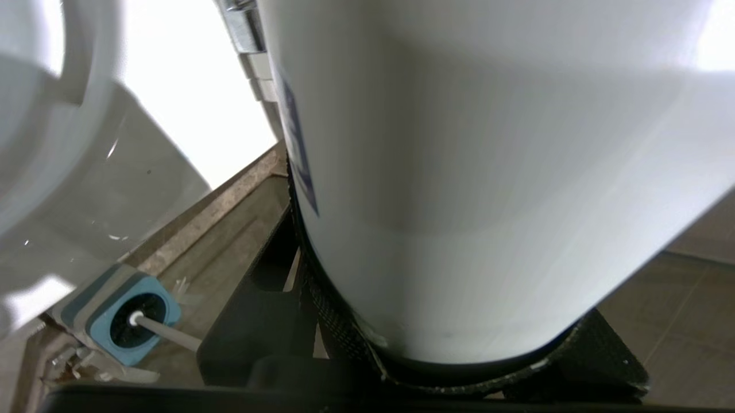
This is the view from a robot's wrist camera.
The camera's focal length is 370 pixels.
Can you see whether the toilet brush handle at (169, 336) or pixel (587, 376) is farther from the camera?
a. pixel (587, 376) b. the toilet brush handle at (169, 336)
b.
